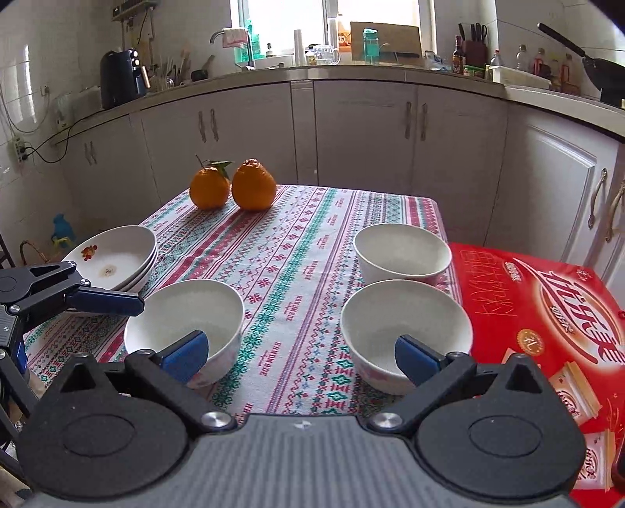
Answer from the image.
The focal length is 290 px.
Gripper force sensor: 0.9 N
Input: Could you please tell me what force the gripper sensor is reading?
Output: The gripper force sensor is reading 0.9 N.
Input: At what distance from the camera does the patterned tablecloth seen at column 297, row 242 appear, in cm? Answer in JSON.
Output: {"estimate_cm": 42.6}
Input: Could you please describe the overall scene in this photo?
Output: The photo shows a kitchen with a table in front of pale cabinets and a counter that runs beneath a window. On the table are white bowls, a stack of plates, two orange fruits and a large red package. Dark gripper parts with blue pads are visible in the foreground.
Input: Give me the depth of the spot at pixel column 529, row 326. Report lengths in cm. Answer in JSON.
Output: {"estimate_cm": 27.0}
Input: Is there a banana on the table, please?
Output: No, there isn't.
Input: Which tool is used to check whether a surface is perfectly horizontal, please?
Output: A spirit level.
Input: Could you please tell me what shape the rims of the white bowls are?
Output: The rims of the white bowls are round.
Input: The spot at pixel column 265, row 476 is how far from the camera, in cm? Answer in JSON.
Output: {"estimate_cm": 3.8}
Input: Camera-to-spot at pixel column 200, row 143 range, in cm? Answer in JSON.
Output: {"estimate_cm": 114.6}
